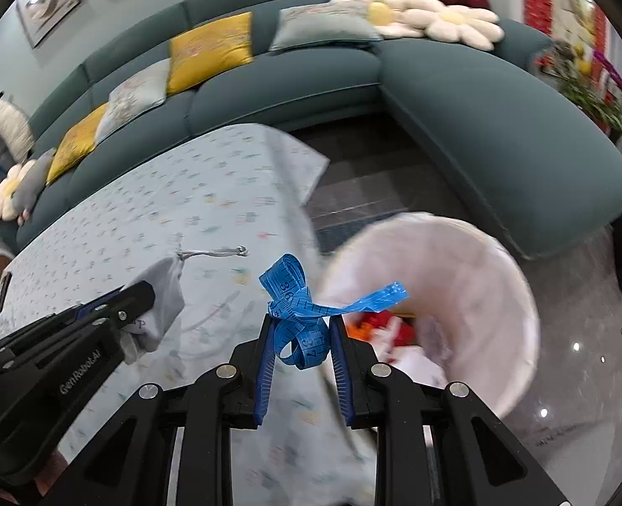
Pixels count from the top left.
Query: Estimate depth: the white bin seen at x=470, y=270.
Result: 0.300 meters.
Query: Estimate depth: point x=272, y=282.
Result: 0.136 meters.
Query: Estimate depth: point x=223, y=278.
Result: 0.244 meters.
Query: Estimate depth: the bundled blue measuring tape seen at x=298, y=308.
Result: 0.123 meters.
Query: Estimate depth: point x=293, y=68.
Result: 0.728 meters.
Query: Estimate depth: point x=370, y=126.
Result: 1.096 meters.
